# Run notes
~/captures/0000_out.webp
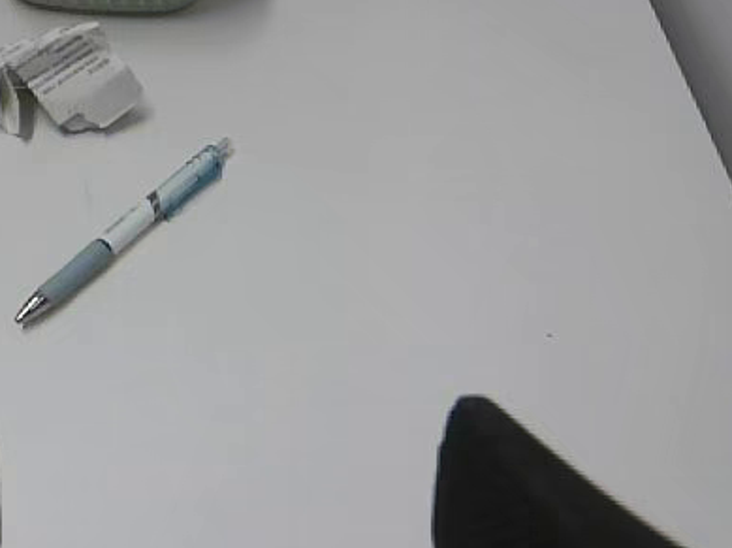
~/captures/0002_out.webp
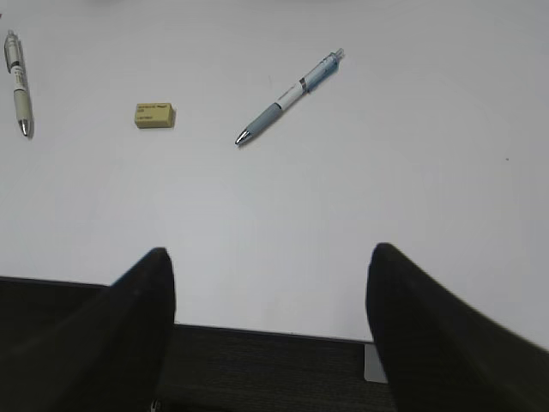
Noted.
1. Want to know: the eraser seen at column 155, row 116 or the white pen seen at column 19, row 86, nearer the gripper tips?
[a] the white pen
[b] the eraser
b
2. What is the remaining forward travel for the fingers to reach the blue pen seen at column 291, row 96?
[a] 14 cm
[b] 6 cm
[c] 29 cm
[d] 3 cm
c
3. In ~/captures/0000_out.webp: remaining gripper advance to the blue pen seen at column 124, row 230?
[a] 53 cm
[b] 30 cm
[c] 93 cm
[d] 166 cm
b
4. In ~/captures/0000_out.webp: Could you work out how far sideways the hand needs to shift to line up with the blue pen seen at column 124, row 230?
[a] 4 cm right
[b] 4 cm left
b
